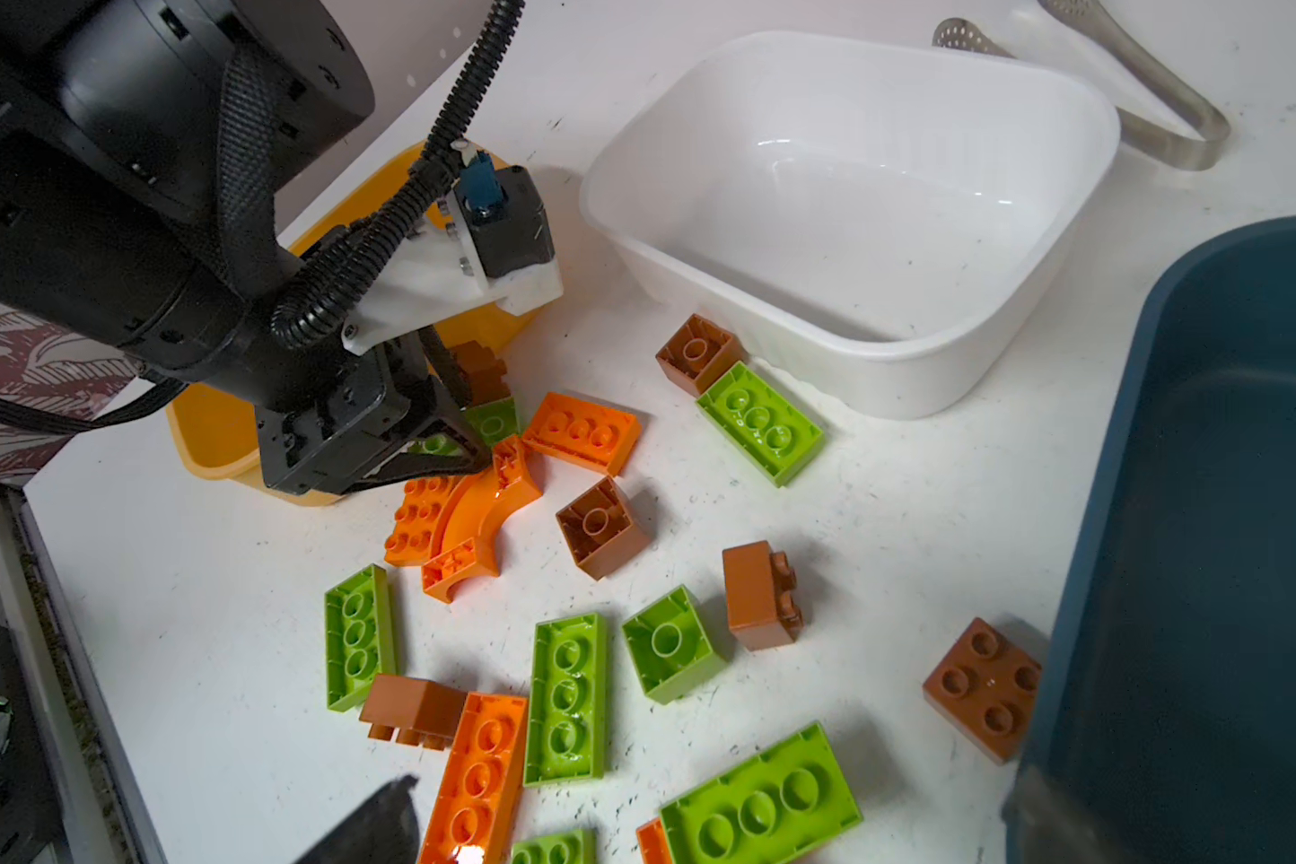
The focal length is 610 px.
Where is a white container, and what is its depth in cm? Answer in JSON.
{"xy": [839, 195], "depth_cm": 36.2}
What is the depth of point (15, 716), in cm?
37.0
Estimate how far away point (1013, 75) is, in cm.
27.7
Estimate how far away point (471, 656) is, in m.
0.298
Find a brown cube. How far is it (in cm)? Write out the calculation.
Pixel: (983, 685)
Edge pixels: (960, 729), (1022, 650)
Span in pixels = √((1022 - 960)² + (729 - 650)²) = 100 px
Actual span ≈ 3.3 cm
Distance from the camera = focal length · actual span / span in pixels = 610 · 3.3 / 100 = 20.1 cm
